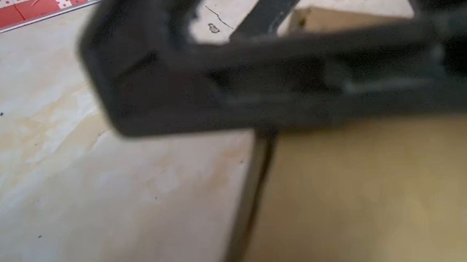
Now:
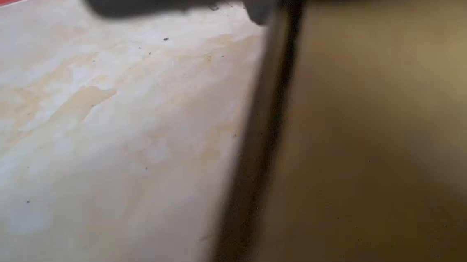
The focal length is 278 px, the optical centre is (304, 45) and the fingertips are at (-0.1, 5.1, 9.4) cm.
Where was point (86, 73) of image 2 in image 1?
[91, 100]
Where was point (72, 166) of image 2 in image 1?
[82, 197]
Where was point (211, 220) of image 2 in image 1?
[220, 250]
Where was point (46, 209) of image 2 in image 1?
[58, 243]
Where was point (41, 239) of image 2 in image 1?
out of view
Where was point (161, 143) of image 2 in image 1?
[170, 171]
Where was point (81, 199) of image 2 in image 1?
[91, 232]
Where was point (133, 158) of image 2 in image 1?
[143, 187]
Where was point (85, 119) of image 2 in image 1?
[93, 148]
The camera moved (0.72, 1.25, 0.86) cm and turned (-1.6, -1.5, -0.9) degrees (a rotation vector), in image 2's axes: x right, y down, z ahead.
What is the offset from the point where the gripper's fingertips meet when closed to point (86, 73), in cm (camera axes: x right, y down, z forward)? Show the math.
Same point in image 1: (91, 100)
Lens distortion: small
Without the rotation = (91, 100) rotated by (1.6, 1.5, 0.9) degrees = (103, 88)
Parallax in x = 103 − 86 = 17 px
Pixels from centre = 103 − 304 = -201 px
Depth = (focal length × move right − pixels from centre × move ahead) ÷ parallax = (278 × 0.72 − (-201) × 0.86) ÷ 17 = (200.16 − (-172.86)) ÷ 17 = 373.02 ÷ 17 = 21.9 cm
Right of the camera = (x − centre x) × depth ÷ focal length = (86 − 304) × 21.9 ÷ 278 = -17.2 cm
Down from the camera = (y − centre y) × depth ÷ focal length = (73 − 45) × 21.9 ÷ 278 = 2.2 cm
From the fingertips = (right, down, depth) − fingertips = (-17.2, 2.2, 21.9) − (-0.1, 5.1, 9.4) = (-17.1, -2.9, 12.5) cm
Between the fingers? no
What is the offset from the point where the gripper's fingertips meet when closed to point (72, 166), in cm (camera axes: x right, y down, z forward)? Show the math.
Same point in image 1: (82, 197)
Lens distortion: small
Without the rotation = (82, 197) rotated by (1.6, 1.5, 0.9) degrees = (95, 181)
Parallax in x = 95 − 72 = 23 px
Pixels from centre = 95 − 304 = -209 px
Depth = (focal length × move right − pixels from centre × move ahead) ÷ parallax = (278 × 0.72 − (-209) × 0.86) ÷ 23 = (200.16 − (-179.74)) ÷ 23 = 379.9 ÷ 23 = 16.5 cm
Right of the camera ≈ -13.9 cm
Down from the camera ≈ 6.8 cm
From the fingertips = (right, down, depth) − fingertips = (-13.9, 6.8, 16.5) − (-0.1, 5.1, 9.4) = (-13.8, 1.7, 7.1) cm
Between the fingers? no
